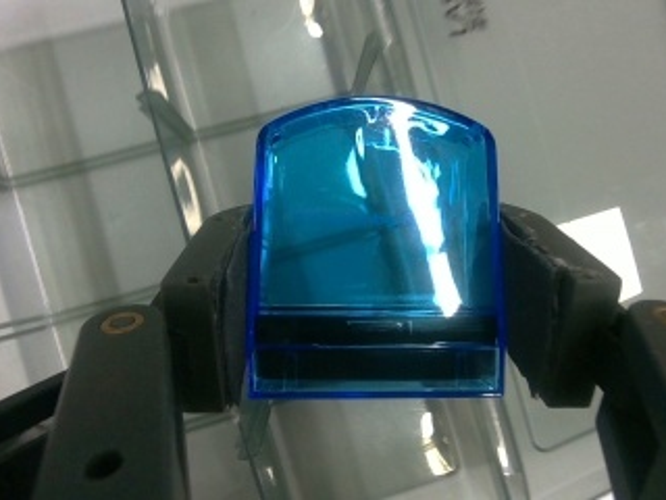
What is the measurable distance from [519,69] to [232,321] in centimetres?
15.0

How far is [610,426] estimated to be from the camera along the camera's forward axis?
6.8 centimetres

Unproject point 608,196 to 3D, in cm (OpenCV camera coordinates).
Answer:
(10.5, -2.0, 17.1)

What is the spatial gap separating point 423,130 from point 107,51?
13.1 cm

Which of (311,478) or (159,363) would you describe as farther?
(311,478)

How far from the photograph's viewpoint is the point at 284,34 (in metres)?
0.165

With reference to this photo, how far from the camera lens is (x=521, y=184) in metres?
0.169

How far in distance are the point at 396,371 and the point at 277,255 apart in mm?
33

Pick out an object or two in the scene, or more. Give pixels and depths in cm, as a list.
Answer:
- small translucent blue case (375,251): 8.9 cm

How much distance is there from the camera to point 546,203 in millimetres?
170

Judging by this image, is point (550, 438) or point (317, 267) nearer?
point (317, 267)

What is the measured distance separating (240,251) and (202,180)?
8.5cm

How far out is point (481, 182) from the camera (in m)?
0.090

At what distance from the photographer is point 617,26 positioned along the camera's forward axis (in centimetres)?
17.3

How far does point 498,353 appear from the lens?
0.089m

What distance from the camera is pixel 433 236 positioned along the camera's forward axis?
8.9 centimetres

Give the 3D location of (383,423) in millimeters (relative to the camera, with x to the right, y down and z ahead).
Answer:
(18, 63, 163)

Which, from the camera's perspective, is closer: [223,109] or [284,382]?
[284,382]
